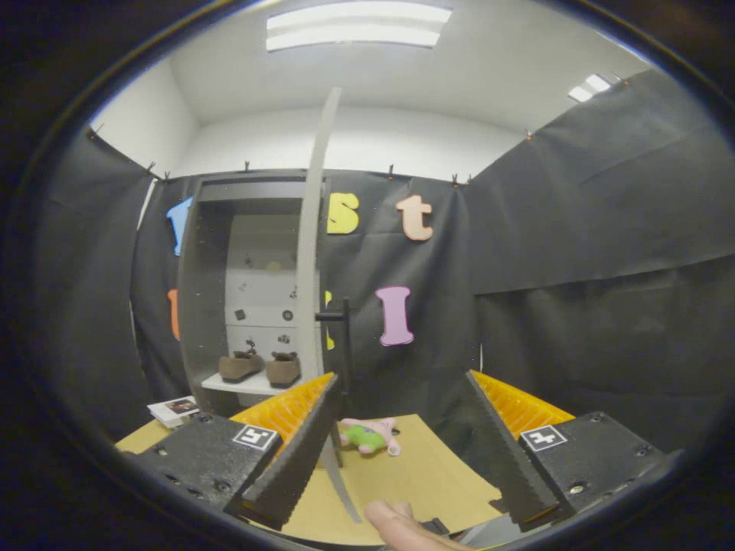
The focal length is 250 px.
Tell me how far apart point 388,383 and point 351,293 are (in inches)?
20.54

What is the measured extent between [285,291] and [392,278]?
1.722ft

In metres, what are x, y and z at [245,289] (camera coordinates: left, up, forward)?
(0.436, -0.053, 0.818)

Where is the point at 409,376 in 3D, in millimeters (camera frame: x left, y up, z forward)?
(-193, -559, 1102)

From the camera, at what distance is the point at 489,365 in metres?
1.055

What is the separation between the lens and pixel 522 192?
2.823 feet

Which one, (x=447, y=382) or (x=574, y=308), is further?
(x=447, y=382)

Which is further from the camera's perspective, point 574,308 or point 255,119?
point 255,119

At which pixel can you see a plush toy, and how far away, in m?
(370, 436), 0.631 m

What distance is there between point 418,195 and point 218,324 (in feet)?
3.823

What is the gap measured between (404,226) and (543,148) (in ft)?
2.608

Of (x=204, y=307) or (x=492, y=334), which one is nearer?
(x=204, y=307)

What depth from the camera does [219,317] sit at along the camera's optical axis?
2.393 feet

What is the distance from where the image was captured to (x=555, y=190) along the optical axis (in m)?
0.679

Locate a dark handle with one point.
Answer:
(340, 316)

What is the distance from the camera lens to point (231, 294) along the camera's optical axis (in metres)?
0.803

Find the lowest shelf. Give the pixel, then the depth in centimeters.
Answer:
(247, 386), 56.0 centimeters

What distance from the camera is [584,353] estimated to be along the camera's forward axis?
55.5cm

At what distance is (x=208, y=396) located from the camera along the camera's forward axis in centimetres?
52.3

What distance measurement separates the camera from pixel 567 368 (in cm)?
61.5
